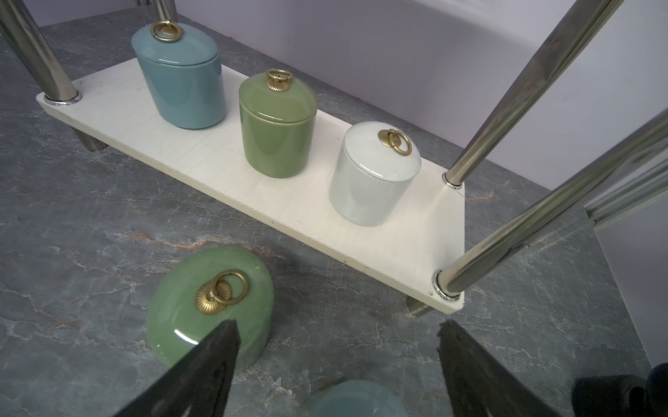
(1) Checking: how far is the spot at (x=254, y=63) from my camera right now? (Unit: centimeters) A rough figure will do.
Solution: 53 centimeters, roughly.
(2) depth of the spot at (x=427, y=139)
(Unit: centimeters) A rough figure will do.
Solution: It's about 52 centimeters away.
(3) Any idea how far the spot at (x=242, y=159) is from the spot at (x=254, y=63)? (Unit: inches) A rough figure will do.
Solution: Approximately 14 inches.
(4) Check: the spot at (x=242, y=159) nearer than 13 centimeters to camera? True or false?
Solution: False
